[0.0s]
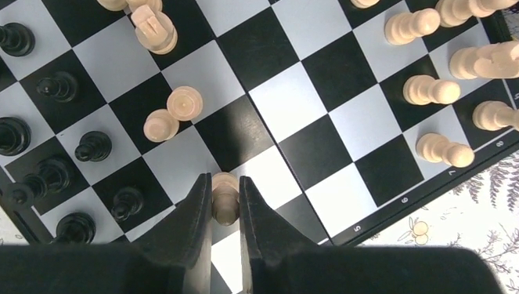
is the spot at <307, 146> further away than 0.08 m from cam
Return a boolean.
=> True
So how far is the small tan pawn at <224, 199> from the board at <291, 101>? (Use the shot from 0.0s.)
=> 0.071 m.
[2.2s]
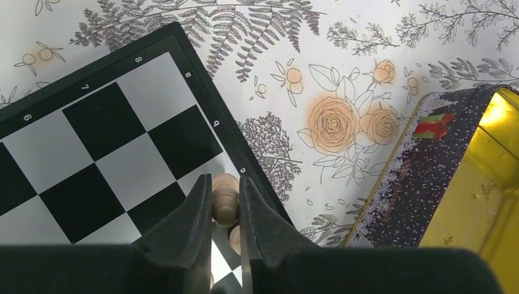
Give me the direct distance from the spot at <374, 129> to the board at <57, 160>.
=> 0.205 m.
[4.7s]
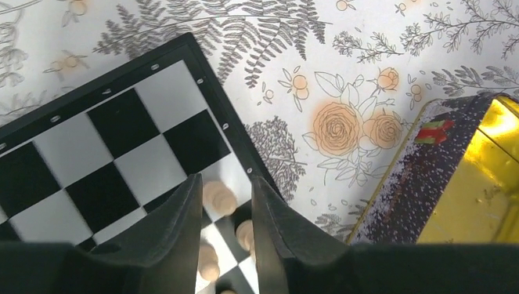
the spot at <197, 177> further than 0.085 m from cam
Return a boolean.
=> True
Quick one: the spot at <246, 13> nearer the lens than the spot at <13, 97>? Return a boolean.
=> False
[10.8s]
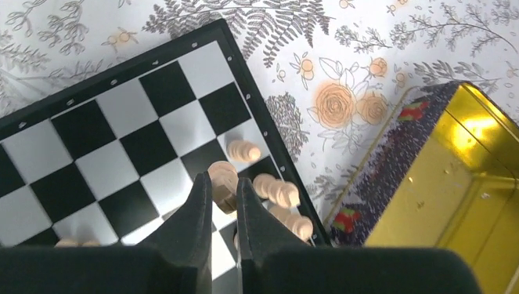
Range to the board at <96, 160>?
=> 0.223 m.
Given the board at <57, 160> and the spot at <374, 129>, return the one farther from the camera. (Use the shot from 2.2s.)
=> The spot at <374, 129>.
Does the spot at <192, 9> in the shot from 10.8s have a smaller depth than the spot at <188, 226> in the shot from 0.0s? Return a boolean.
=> False
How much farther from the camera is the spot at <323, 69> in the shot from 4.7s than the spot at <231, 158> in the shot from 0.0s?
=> 0.066 m.
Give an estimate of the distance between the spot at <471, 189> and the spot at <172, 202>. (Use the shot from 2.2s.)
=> 0.233 m.
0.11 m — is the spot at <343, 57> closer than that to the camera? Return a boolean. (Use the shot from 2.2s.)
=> False
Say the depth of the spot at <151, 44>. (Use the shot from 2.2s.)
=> 0.181 m.
